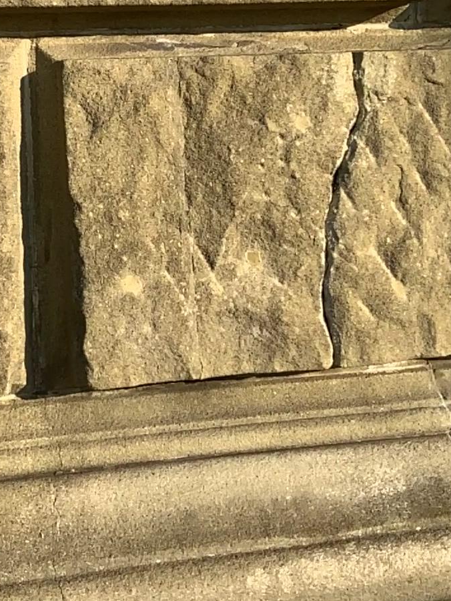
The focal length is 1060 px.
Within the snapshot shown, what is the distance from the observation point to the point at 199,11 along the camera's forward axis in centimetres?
150

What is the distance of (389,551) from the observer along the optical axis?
1506 mm

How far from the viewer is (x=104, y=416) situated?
60.2 inches

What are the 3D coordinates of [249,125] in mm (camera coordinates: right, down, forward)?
(34, -236, 1433)

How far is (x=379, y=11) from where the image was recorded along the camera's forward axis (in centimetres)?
158

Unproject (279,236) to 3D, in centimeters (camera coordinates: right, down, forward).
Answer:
(7, -9, 147)

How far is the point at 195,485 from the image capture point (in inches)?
59.5

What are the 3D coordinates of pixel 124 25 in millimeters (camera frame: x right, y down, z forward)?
(-141, -388, 1473)

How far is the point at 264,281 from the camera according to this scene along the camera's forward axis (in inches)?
58.1

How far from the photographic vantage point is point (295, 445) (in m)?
1.58

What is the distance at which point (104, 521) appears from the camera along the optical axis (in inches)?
57.1

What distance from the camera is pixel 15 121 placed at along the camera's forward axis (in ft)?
4.48
